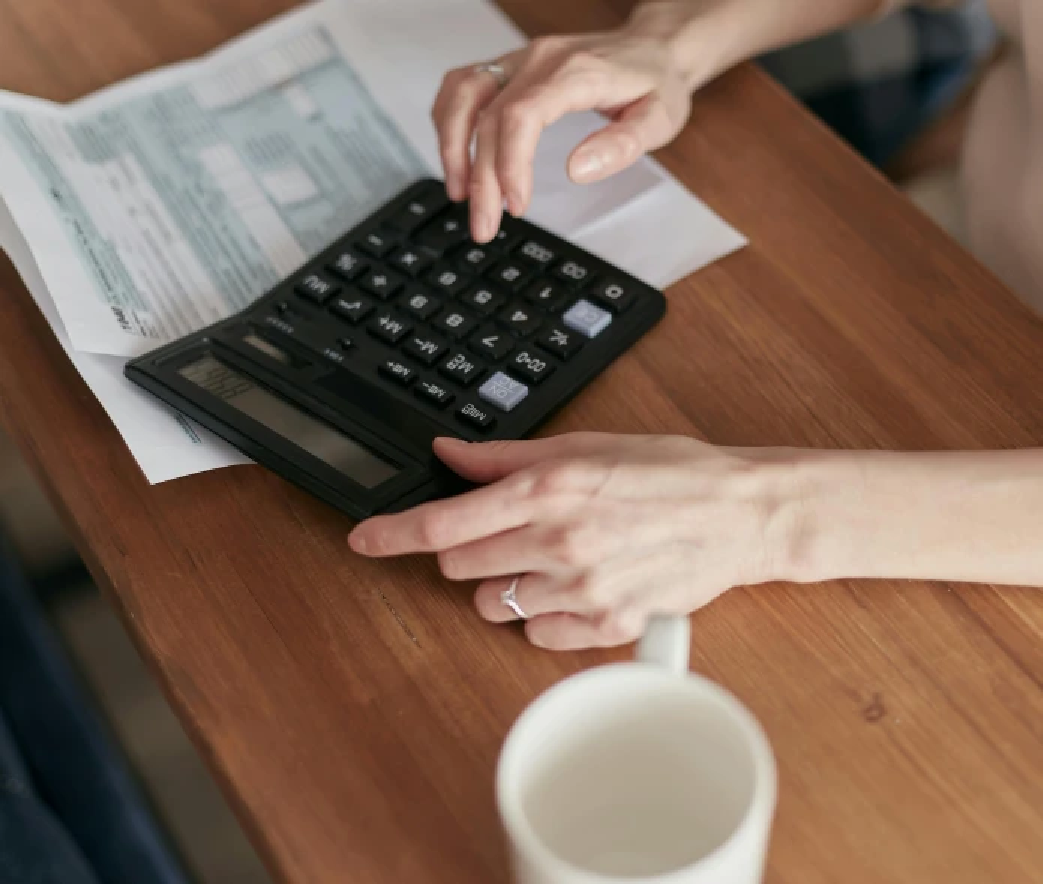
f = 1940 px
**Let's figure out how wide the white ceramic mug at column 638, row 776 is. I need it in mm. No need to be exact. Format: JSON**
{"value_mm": 89}

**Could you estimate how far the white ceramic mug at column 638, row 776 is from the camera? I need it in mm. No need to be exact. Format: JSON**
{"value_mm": 674}

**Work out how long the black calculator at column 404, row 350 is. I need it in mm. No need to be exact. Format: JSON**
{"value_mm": 219}

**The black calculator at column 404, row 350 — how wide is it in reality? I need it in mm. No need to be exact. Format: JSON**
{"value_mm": 125}

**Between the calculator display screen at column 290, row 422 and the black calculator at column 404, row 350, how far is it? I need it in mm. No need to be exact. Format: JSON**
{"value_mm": 62}

